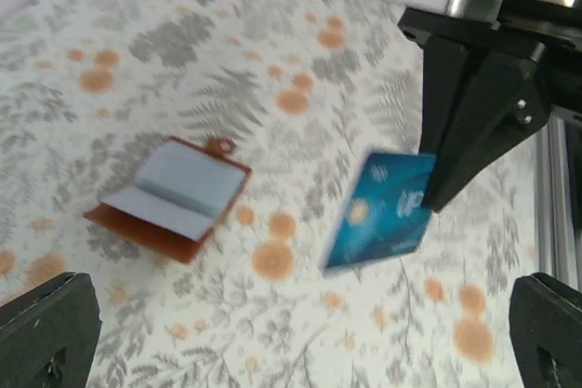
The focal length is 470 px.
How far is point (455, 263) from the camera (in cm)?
48.7
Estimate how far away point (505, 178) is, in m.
0.574
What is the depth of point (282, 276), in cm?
44.6
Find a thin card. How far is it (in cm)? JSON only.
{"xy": [385, 218], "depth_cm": 20.2}
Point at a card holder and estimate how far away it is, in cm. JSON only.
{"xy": [128, 225], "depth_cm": 39.9}
